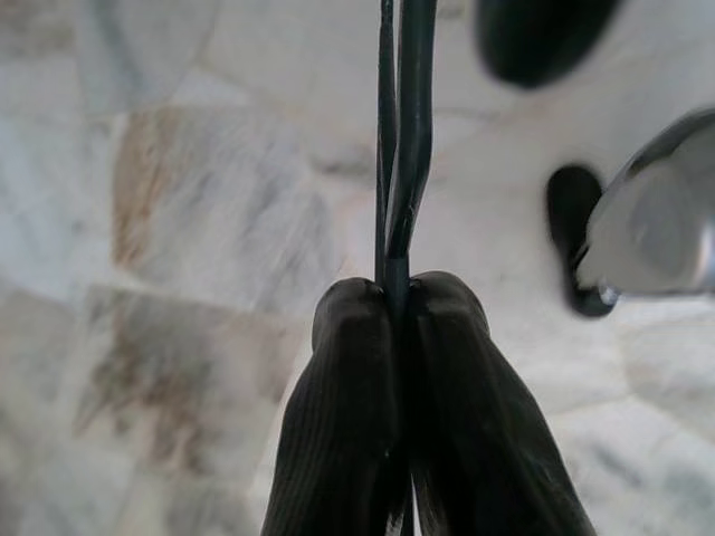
The nearer to the camera, of pixel (158,223) and pixel (470,176), is pixel (470,176).
Pixel (503,137) sits 58.0 cm from the camera.
The vector from pixel (470,176) to pixel (346,220) has a length of 18.1 cm.
The z-distance from the camera to pixel (485,66) is 57.5 cm.
The actual distance between pixel (485,66) and pixel (158,223) is close to 56.3 cm.
Pixel (346,220) lies at roughly 64.8 cm from the camera.
Relative to the camera, pixel (543,207) sits at a depth of 57.8 cm.
